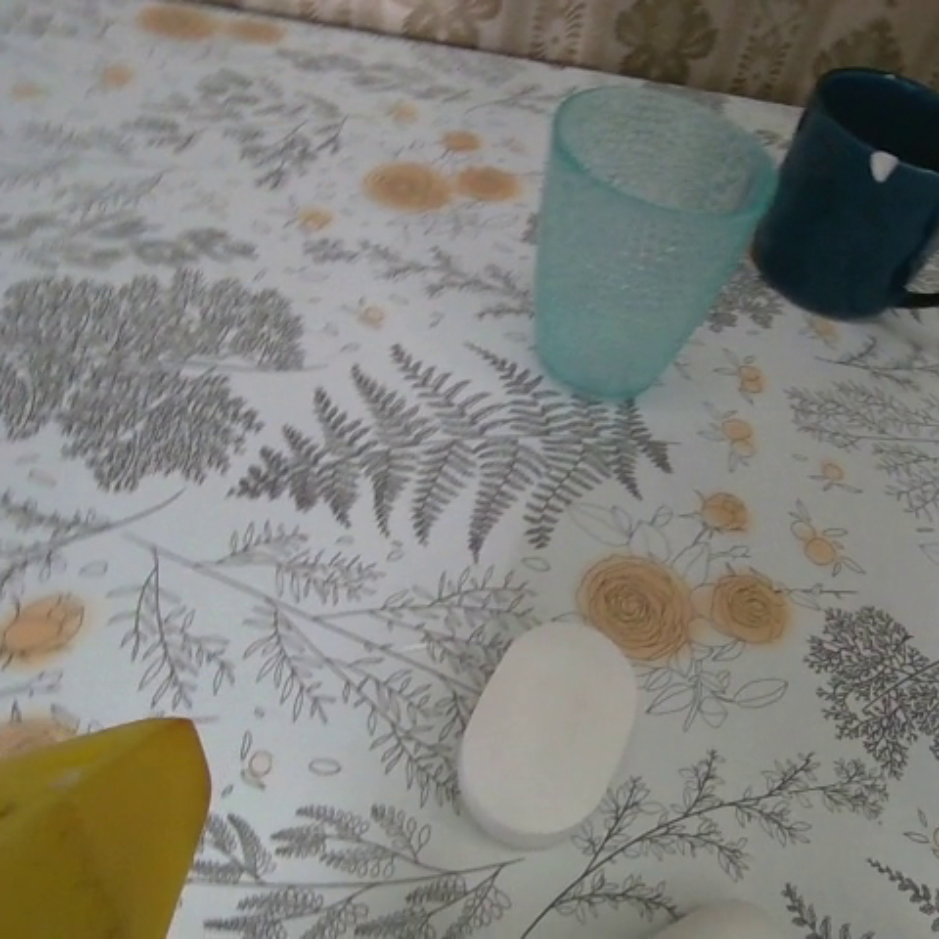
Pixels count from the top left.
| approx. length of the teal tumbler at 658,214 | 11 centimeters. |
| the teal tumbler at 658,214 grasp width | 7 centimeters. |
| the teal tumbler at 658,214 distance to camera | 23 centimeters. |
